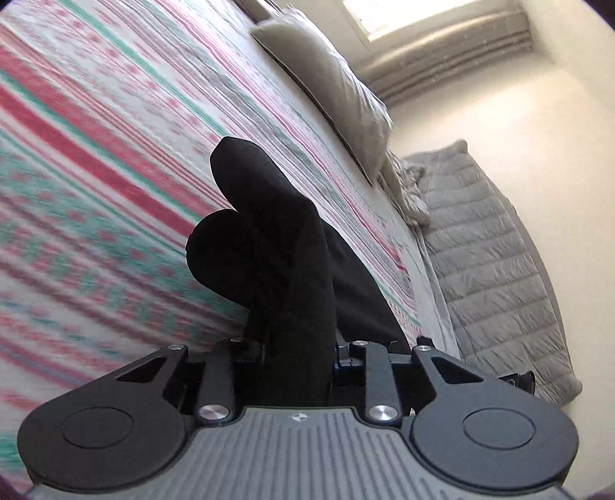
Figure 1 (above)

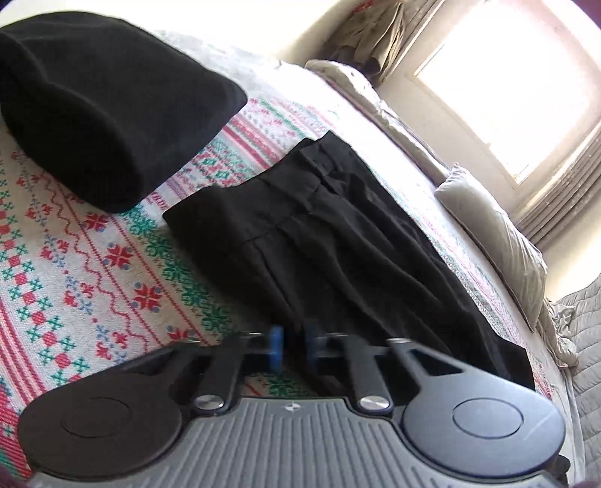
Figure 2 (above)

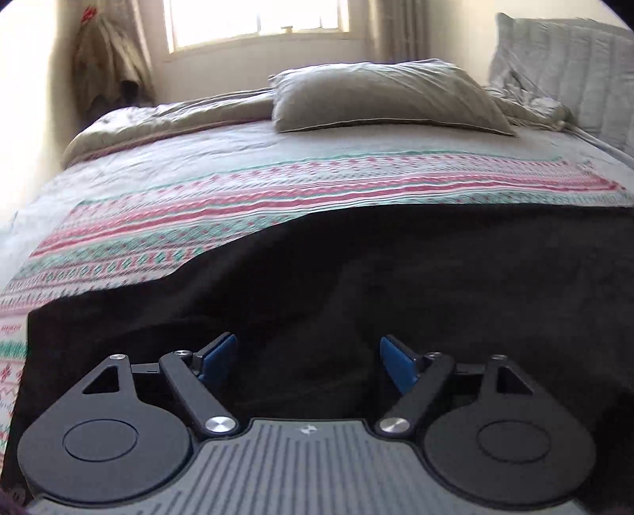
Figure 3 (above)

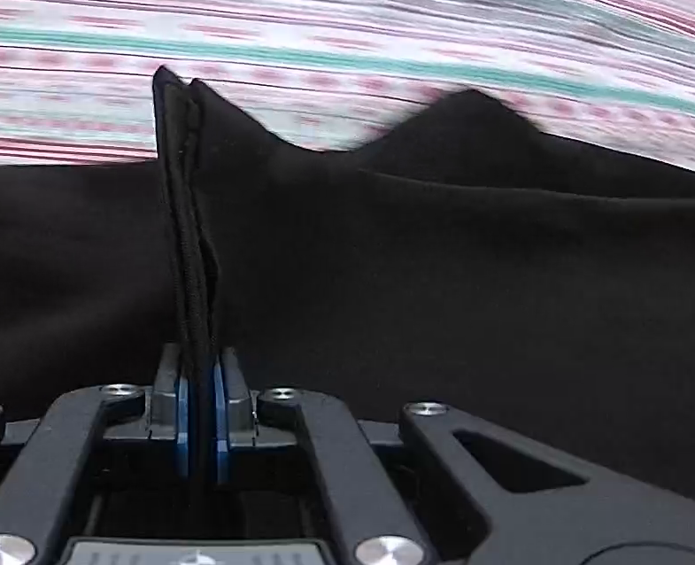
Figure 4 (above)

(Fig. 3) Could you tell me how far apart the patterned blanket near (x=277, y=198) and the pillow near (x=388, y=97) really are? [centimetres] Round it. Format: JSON {"answer_cm": 47}
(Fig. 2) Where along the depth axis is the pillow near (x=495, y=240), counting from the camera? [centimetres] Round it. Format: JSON {"answer_cm": 75}
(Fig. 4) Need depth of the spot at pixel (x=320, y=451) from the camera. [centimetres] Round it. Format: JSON {"answer_cm": 7}
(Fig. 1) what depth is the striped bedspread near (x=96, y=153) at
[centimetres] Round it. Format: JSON {"answer_cm": 13}
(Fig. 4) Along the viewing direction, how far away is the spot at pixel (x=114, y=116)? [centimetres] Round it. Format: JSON {"answer_cm": 27}
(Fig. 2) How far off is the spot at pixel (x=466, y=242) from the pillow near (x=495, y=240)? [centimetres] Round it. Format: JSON {"answer_cm": 19}
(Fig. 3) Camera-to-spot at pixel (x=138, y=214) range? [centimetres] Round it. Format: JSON {"answer_cm": 31}
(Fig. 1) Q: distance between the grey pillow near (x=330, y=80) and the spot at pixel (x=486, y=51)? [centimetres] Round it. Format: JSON {"answer_cm": 226}
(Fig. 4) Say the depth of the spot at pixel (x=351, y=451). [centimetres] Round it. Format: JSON {"answer_cm": 7}
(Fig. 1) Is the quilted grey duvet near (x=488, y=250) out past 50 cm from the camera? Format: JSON {"answer": true}
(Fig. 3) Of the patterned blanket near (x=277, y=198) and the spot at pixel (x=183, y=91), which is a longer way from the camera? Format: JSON {"answer": "spot at pixel (x=183, y=91)"}
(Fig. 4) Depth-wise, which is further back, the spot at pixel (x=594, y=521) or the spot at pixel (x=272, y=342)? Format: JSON {"answer": "spot at pixel (x=272, y=342)"}
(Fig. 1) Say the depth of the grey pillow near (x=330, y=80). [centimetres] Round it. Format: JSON {"answer_cm": 69}
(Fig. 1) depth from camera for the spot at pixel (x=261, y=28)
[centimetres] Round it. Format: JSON {"answer_cm": 55}
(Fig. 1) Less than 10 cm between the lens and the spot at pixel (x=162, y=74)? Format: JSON {"answer": false}
